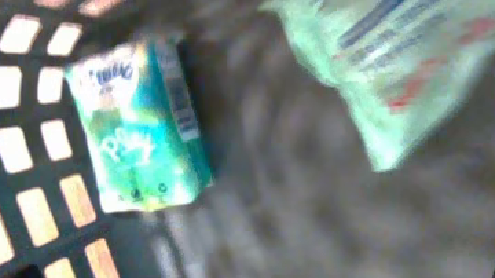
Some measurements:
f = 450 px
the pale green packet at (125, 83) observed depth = 19.4 centimetres
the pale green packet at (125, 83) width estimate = 5.0 centimetres
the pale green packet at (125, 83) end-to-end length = 7.4 centimetres
